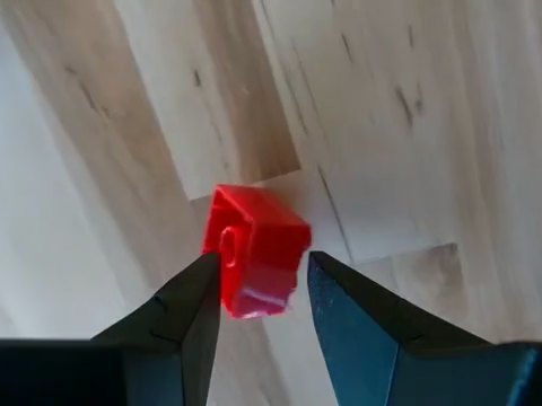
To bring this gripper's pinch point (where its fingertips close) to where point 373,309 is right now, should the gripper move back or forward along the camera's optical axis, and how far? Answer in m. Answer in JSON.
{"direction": "back", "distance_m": 0.038}

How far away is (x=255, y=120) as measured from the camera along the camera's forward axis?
0.128m

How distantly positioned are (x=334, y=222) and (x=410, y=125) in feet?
0.134

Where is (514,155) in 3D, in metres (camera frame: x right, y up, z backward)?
(0.077, 0.015, -0.123)

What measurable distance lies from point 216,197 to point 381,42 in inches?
2.82

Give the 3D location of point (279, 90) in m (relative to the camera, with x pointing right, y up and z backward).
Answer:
(0.003, 0.038, -0.124)

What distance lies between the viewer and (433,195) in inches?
5.08

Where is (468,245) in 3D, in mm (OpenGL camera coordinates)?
(68, -15, -133)

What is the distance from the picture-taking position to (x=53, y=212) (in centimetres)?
14.5

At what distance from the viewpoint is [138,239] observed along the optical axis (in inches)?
5.70

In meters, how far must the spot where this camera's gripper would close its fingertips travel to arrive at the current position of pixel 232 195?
0.027

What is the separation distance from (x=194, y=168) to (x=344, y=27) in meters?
0.069

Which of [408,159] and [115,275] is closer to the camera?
[408,159]

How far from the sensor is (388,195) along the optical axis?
130 millimetres

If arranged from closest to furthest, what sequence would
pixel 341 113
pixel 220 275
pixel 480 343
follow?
pixel 480 343
pixel 220 275
pixel 341 113

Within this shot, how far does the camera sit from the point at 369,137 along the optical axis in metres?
0.126

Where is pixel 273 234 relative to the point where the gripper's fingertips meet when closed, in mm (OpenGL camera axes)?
(1, 11, 4)

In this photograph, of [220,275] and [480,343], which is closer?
[480,343]

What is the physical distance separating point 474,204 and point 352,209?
0.130ft

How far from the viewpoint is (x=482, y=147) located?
0.405 ft

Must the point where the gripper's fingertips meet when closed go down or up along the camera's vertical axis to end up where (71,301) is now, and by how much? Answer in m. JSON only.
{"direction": "down", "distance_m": 0.025}

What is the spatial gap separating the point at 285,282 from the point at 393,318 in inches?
1.88

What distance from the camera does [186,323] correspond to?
6.4 cm

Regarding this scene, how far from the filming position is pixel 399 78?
12.0 cm

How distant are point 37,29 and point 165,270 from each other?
0.336 ft

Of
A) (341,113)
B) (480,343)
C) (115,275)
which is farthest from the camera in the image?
(115,275)

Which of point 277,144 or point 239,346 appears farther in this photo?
point 239,346
